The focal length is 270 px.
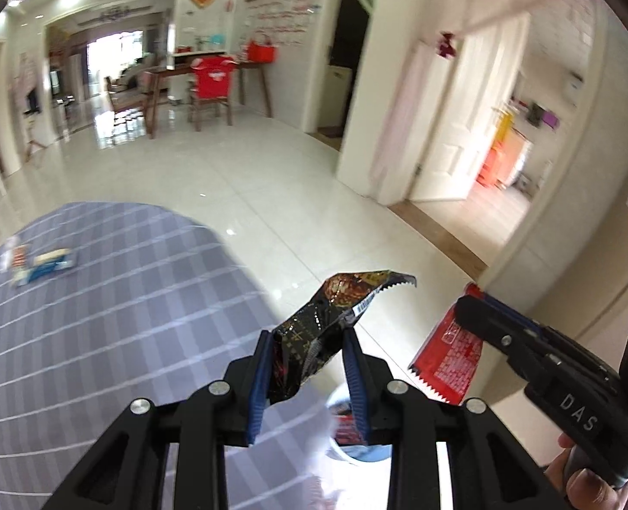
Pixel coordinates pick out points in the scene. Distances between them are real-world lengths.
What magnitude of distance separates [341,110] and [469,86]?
1675mm

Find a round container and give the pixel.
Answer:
(357, 439)

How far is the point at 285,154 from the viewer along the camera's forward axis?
2088 mm

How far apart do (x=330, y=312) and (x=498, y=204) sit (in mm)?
3059

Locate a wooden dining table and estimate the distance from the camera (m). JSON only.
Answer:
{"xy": [168, 69], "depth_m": 1.840}

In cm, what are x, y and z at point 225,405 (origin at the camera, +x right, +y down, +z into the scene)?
(-2.6, 4.4, 6.6)

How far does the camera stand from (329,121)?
2685 mm

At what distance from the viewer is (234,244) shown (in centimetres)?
125.9

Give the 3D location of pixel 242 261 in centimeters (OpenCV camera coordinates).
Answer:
(-32.7, 2.7, 119.2)

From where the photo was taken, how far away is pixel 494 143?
2.27 meters

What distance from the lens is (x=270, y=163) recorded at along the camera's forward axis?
1.93 meters

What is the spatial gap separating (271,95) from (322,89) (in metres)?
0.70

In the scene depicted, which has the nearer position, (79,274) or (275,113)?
(79,274)

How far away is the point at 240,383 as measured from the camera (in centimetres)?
7.8

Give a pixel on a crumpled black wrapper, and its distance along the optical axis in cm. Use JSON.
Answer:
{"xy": [326, 327], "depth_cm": 11.5}

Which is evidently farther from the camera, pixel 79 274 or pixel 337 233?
pixel 337 233

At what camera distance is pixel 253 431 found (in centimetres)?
6.5

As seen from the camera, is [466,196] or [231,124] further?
[231,124]

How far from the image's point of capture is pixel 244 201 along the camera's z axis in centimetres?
152.8

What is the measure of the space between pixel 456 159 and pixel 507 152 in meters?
1.48
